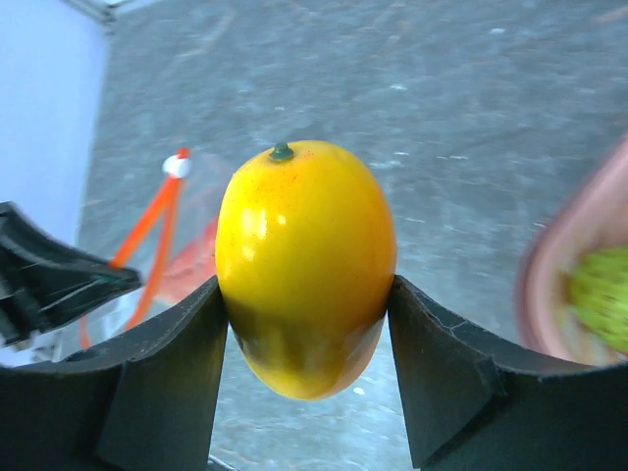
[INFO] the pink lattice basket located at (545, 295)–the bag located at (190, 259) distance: 45.3 centimeters.
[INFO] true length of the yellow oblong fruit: 9.5 centimeters.
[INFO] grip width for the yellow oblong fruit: 6.2 centimeters.
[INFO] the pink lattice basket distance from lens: 33.1 centimeters.
